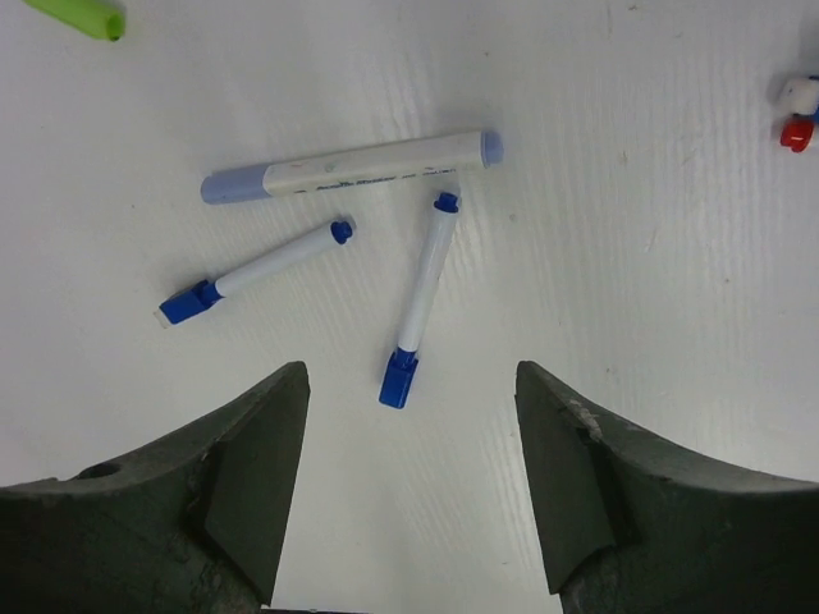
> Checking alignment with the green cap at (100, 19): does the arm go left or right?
left
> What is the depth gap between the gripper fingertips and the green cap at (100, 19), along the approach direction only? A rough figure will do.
11 cm
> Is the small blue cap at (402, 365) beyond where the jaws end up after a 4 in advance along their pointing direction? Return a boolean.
false
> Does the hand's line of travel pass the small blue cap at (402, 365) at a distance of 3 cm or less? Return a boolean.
false
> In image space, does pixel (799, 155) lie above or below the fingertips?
above
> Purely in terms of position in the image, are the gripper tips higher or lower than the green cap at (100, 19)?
lower
